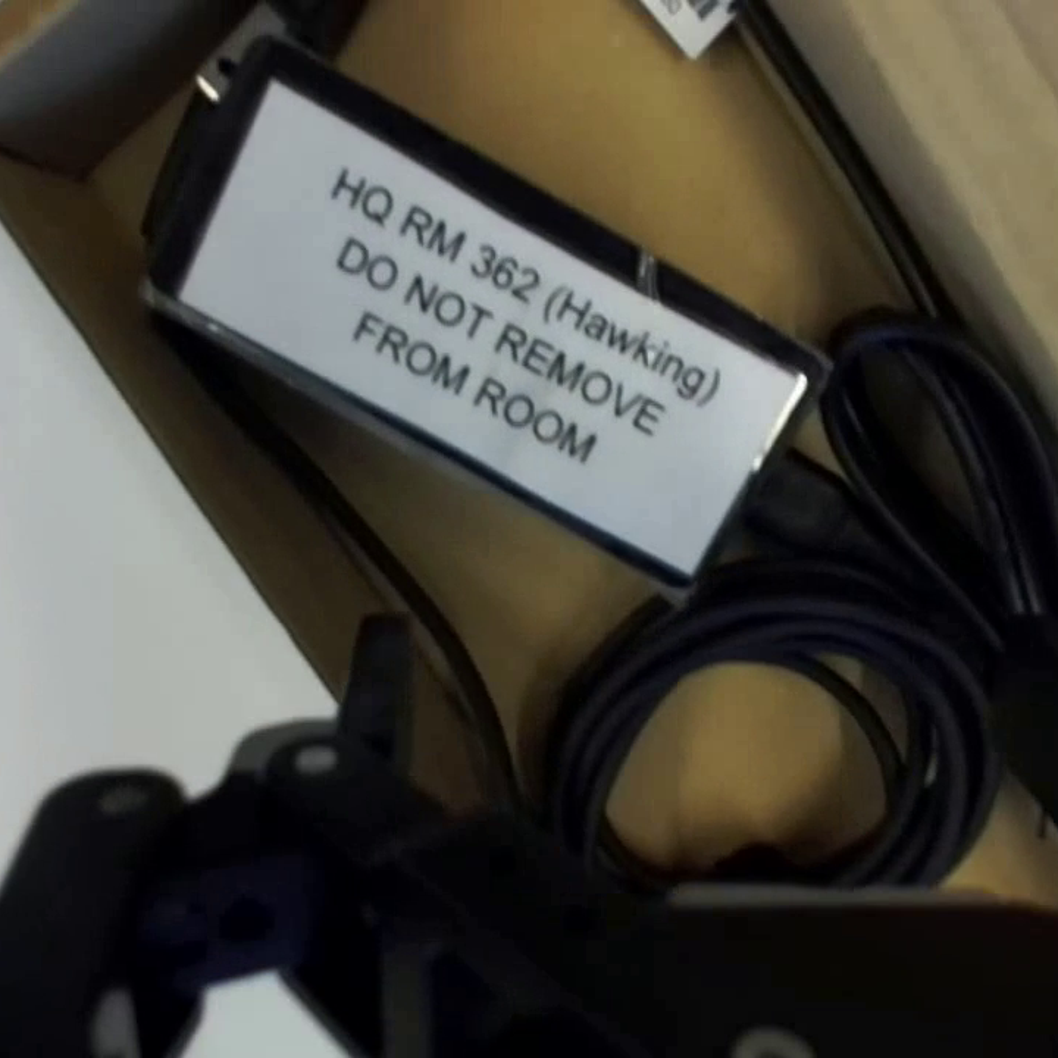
Operator: What length does the white label at x=362, y=269 have? Answer in a sentence.
Robot: It's about 9.2 centimeters long.
Operator: Distance of the white label at x=362, y=269 from the lens? Answer in a sentence.
Robot: It's 16.5 centimeters away.
Operator: Could you tell me the width of the white label at x=362, y=269? Tell me briefly.
Robot: Somewhere near 3.4 centimeters.
